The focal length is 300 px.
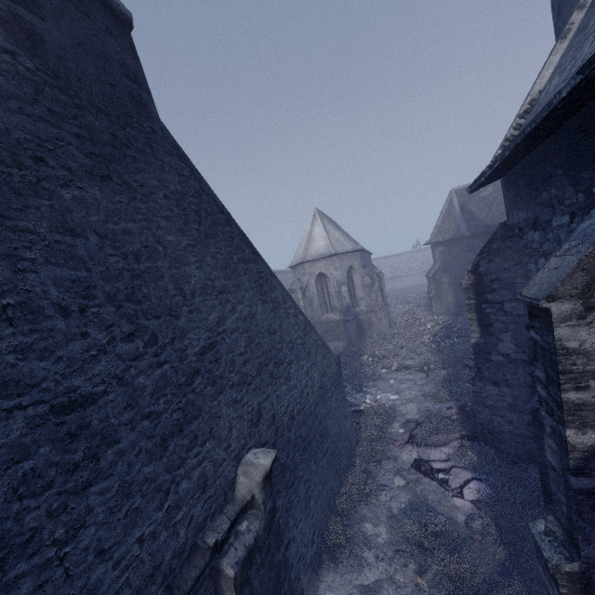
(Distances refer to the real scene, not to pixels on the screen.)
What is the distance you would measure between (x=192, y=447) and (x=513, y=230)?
754 cm

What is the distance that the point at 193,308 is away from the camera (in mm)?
4082

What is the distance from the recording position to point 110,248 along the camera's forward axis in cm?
308

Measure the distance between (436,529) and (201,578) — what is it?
5003 mm

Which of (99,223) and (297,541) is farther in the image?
(297,541)

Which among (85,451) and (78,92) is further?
(78,92)

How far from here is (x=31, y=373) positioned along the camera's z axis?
2238mm

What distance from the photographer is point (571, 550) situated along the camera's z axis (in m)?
3.21

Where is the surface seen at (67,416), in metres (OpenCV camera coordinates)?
(-1.87, 0.96, 2.42)

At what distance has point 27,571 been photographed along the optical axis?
2.01 metres

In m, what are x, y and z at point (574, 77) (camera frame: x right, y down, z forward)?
(2.69, -2.14, 2.89)

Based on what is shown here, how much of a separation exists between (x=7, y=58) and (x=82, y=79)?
0.70 m

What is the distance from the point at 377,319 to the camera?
25.0 metres

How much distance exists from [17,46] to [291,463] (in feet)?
21.9

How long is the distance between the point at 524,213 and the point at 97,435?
777 cm

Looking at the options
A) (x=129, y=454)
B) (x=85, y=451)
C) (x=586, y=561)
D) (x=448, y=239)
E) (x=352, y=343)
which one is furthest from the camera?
(x=448, y=239)

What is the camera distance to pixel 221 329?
14.9ft

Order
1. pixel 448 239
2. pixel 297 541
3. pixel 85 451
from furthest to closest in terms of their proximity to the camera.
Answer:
1. pixel 448 239
2. pixel 297 541
3. pixel 85 451

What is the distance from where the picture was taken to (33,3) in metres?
2.77

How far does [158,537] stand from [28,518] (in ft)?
4.55

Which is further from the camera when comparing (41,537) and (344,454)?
(344,454)

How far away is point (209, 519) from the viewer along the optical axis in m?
3.72

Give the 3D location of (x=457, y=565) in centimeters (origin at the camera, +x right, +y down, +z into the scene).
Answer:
(287, 480, 532)
